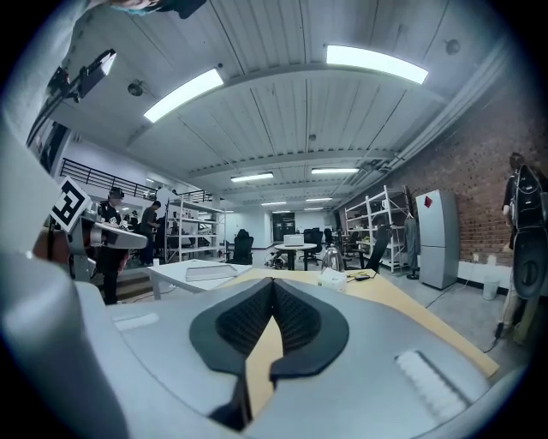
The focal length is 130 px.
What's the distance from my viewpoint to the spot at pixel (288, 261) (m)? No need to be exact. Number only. 2.88
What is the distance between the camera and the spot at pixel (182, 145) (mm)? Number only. 2217
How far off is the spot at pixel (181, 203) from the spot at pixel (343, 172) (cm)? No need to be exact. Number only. 470
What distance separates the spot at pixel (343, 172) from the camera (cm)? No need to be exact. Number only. 379
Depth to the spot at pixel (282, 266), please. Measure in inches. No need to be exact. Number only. 148
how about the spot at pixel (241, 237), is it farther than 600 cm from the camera no
